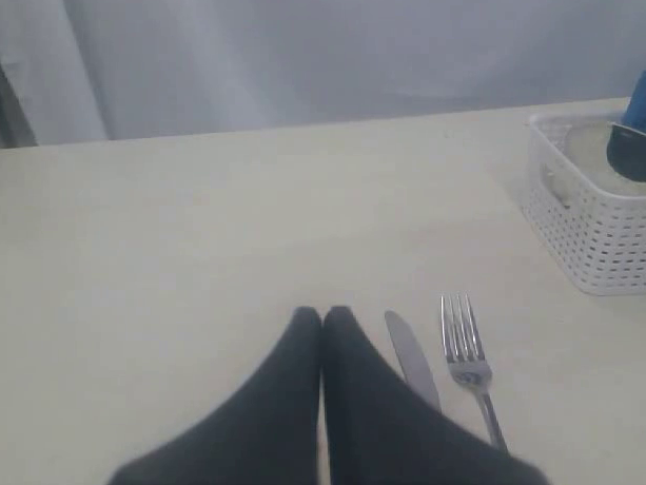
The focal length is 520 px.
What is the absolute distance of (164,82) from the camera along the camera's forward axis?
694 mm

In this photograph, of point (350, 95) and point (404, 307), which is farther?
point (350, 95)

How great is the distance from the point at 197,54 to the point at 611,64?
600 millimetres

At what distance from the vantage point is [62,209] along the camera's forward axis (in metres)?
0.53

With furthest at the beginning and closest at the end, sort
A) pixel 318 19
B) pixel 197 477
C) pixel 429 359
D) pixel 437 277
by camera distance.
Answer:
pixel 318 19, pixel 437 277, pixel 429 359, pixel 197 477

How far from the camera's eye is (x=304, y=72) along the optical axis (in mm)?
709

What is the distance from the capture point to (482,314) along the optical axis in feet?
1.26

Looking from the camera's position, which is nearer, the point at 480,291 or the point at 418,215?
the point at 480,291

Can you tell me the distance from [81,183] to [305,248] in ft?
0.92

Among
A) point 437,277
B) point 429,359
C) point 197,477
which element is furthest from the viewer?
point 437,277

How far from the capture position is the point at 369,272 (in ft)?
1.41

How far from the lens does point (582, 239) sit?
15.03 inches

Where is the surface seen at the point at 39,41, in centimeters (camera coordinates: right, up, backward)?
(-35.6, 25.2, -64.8)

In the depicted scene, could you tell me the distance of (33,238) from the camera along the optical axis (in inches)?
19.26

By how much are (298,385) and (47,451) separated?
29.3cm

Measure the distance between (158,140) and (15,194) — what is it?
6.85 inches

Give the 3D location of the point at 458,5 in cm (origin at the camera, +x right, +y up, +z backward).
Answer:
(18.2, 31.7, -68.5)

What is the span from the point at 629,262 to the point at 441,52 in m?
0.44

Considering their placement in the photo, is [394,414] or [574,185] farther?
[574,185]

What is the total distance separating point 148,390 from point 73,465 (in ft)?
0.19

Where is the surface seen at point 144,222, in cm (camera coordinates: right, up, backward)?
(-17.2, 1.9, -50.4)

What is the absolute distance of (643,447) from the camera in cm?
29.6

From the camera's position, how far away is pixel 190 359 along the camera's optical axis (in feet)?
1.19
